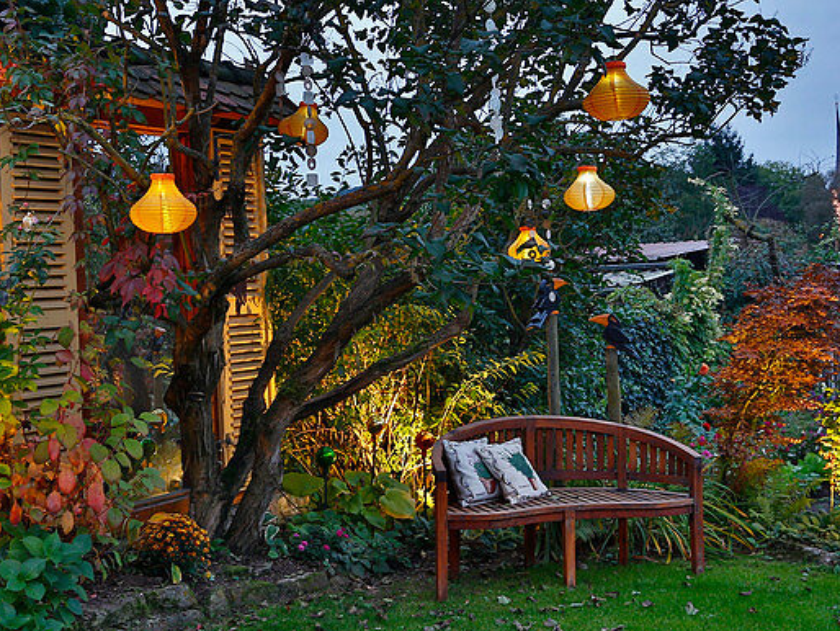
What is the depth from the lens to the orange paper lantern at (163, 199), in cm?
423.0
